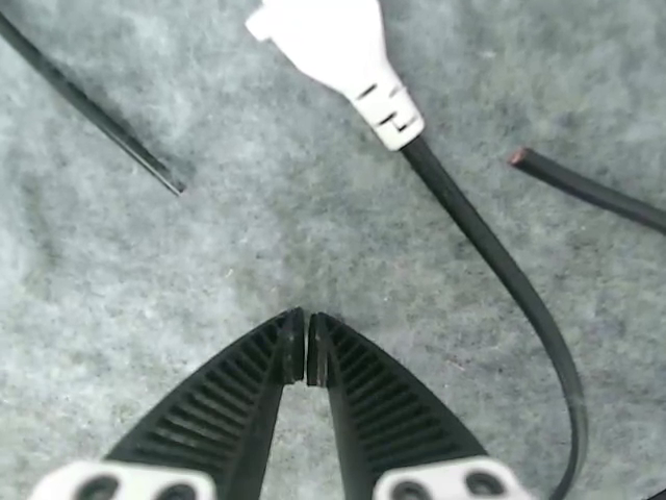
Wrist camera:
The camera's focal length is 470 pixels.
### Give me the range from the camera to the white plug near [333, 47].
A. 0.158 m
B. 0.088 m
B

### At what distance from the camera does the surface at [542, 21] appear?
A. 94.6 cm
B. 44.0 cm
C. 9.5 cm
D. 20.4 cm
C

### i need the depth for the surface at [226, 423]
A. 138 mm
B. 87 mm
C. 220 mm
B

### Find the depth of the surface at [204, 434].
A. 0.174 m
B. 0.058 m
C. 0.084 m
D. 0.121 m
C

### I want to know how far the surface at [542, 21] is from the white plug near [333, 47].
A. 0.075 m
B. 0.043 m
B

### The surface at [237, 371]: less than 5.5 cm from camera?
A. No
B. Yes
A

